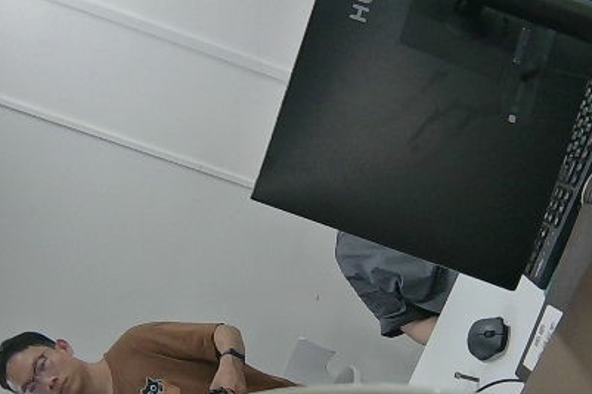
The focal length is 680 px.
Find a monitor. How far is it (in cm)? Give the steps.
Location: (456, 89)
Edges: (309, 22), (577, 110)
Span in pixels = √((577 - 309)² + (110 - 22)²) = 282 px
Physical span ≈ 31.1 cm
Depth = focal length × physical span / span in pixels = 680 × 31.1 / 282 = 75.0 cm
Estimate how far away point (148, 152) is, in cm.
259.1
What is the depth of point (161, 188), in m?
2.645
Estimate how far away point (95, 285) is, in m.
2.799
